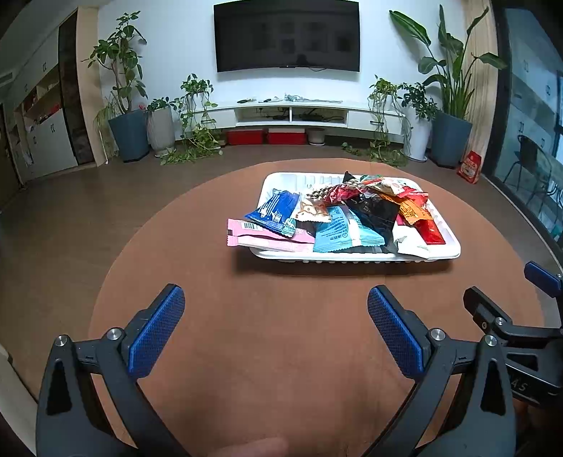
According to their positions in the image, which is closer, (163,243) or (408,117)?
(163,243)

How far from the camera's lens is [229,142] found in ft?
6.67

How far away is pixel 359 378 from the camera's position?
13.9 centimetres

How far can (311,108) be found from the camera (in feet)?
6.34

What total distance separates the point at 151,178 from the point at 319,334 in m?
1.88

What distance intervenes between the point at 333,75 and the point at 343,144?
2.480 feet

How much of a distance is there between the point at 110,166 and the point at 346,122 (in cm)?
262.9

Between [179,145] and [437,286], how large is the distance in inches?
92.46

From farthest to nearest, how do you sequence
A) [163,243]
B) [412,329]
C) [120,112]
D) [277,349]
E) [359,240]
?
[120,112], [163,243], [359,240], [277,349], [412,329]

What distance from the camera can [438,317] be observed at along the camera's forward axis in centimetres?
17.0

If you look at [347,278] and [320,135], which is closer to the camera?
[347,278]

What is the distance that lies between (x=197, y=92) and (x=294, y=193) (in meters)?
2.01

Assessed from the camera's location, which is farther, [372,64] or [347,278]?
[372,64]

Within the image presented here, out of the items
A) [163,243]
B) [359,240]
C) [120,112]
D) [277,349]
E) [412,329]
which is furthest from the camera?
[120,112]

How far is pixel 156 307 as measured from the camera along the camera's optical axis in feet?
0.25

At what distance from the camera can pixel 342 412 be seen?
0.387ft

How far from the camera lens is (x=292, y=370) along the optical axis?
5.88 inches

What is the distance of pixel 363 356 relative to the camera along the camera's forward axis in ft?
0.51

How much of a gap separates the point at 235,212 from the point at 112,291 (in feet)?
0.67

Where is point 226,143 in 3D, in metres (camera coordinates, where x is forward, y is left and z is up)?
(2.034, 0.540, 0.843)

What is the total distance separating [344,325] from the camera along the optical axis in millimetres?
179

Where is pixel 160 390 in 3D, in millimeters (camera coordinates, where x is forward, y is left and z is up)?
(127, 99, -135)

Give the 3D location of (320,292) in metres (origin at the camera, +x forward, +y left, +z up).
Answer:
(0.211, -0.038, -0.063)
